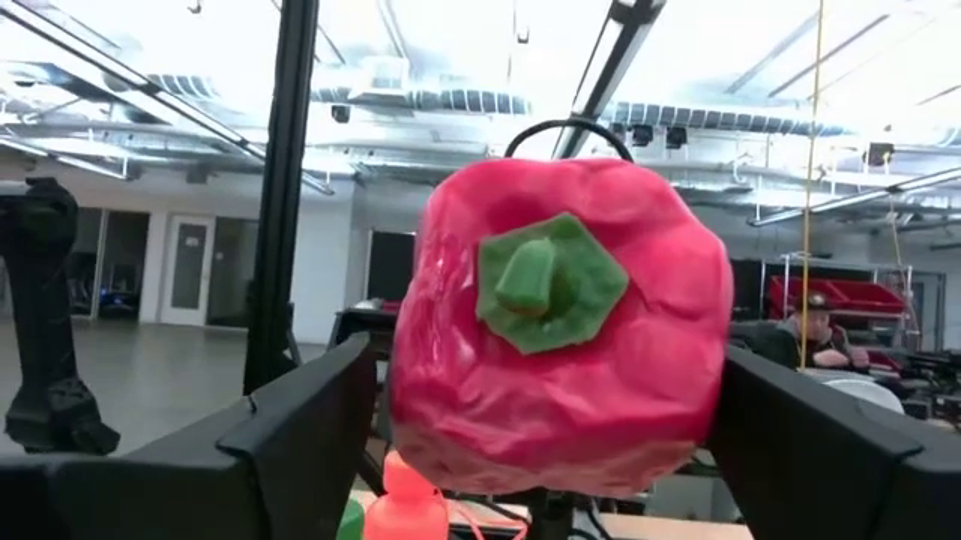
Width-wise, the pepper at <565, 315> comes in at 58 millimeters.
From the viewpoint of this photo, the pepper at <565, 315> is 85 millimeters away.
